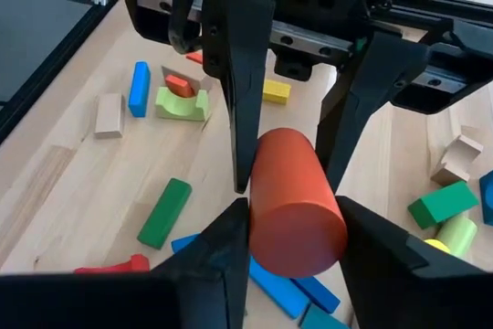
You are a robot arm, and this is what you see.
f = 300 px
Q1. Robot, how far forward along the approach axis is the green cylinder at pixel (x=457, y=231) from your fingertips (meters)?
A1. Looking down the gripper's axis, the fingertips are behind the green cylinder at pixel (x=457, y=231) by 0.164m.

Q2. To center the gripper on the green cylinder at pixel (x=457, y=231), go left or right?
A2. Aligning the TCP with the green cylinder at pixel (x=457, y=231) requires a shift to the right.

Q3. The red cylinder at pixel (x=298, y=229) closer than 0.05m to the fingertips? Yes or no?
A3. Yes

